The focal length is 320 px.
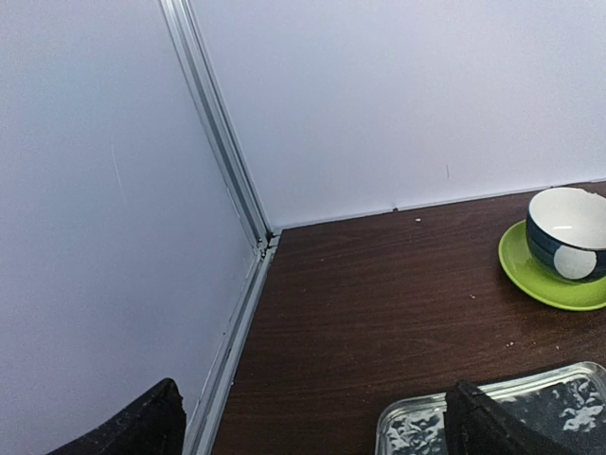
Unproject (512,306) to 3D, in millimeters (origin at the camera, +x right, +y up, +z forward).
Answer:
(192, -66, 257)

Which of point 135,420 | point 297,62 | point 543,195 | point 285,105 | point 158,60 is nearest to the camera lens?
point 135,420

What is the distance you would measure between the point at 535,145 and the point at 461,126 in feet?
0.435

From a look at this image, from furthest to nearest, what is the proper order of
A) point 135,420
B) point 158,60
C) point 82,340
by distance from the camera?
point 158,60, point 82,340, point 135,420

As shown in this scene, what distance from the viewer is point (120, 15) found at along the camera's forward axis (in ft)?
0.816

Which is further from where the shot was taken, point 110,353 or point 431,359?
point 431,359

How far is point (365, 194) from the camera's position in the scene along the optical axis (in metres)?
0.483

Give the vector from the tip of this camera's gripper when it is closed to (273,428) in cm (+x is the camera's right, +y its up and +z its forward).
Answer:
(-3.2, -10.2, 13.2)

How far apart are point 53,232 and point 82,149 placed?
0.077 m

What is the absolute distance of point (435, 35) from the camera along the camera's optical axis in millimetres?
349

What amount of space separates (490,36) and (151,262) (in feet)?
1.655

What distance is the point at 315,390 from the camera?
249 mm

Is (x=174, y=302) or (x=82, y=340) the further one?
(x=174, y=302)

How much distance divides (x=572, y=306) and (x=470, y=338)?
0.103m

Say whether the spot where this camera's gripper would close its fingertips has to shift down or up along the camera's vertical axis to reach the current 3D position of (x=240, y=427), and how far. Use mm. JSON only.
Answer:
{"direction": "down", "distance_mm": 107}

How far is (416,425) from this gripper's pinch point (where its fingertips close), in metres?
0.152

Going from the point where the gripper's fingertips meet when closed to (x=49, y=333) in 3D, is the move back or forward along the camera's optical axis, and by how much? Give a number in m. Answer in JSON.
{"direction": "forward", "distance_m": 0.065}

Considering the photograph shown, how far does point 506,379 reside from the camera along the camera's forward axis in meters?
0.202

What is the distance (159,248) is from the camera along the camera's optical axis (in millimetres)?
298

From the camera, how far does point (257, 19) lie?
0.361 m

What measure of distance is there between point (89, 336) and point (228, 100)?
366 mm

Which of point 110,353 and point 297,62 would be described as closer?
point 110,353

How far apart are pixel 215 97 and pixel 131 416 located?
43.7cm

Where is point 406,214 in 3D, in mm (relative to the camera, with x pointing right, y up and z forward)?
(138, 32, 446)

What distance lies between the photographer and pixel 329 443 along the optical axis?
0.205 metres

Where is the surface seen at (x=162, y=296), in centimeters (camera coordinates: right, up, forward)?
(-14.6, -5.8, 28.8)

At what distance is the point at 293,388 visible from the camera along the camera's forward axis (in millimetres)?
256
